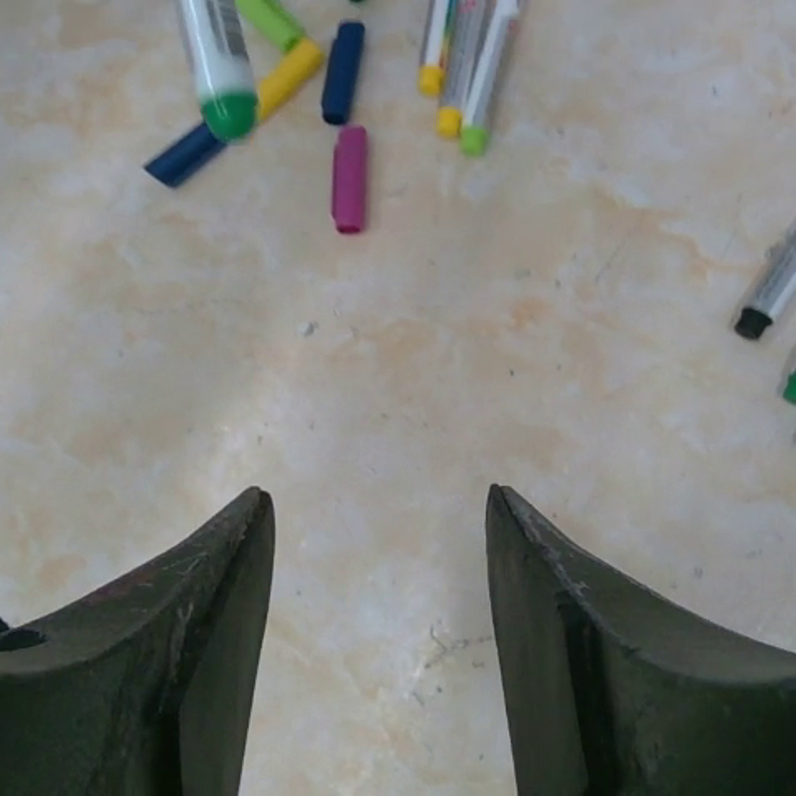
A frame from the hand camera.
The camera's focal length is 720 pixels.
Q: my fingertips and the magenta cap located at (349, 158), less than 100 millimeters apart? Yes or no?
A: No
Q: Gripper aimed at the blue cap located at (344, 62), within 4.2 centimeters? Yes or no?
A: Yes
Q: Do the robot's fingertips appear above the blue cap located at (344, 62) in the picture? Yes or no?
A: No
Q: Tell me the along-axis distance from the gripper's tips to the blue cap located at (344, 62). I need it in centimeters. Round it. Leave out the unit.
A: 21
